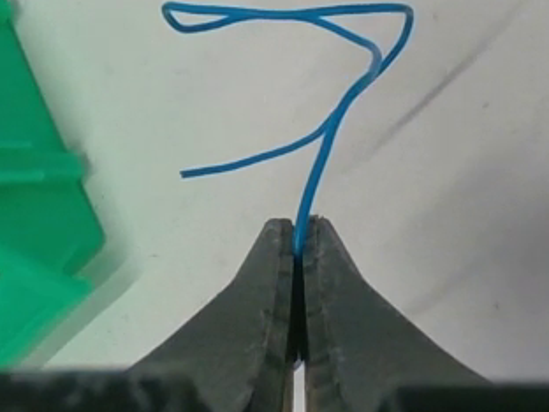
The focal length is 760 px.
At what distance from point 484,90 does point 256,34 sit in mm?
89

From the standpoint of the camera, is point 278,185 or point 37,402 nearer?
point 37,402

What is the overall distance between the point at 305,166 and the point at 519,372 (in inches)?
3.66

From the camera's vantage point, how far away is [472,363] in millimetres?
222

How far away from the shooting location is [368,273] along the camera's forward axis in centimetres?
24.2

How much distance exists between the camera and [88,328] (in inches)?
13.08

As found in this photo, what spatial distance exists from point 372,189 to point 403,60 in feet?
0.135

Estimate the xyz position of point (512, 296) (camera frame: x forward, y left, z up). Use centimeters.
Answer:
(21.2, -6.7, -2.5)

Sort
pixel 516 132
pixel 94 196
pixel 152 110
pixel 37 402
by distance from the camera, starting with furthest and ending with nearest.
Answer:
pixel 94 196, pixel 152 110, pixel 516 132, pixel 37 402

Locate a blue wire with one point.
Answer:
[329, 141]

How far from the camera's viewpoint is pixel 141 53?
0.990 feet

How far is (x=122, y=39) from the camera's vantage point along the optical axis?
308mm

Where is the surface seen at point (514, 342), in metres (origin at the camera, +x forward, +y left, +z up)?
(0.213, -0.067, -0.038)

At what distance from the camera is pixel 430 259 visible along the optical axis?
228 millimetres

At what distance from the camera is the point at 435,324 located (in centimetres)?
22.8

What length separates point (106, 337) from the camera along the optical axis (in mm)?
325

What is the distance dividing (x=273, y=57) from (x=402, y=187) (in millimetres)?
67

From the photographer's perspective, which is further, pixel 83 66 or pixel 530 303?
pixel 83 66
